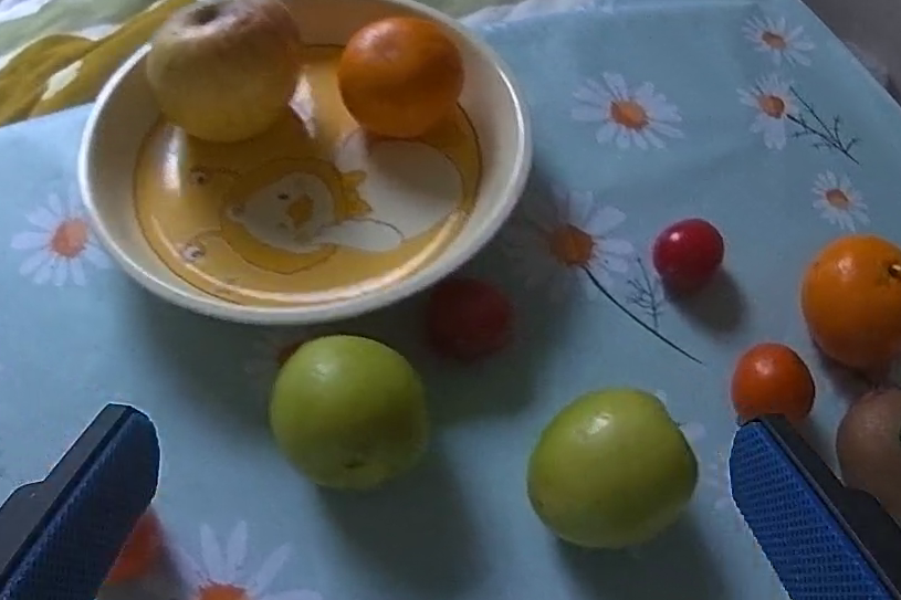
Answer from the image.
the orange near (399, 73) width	56 mm
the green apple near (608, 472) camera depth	191 mm
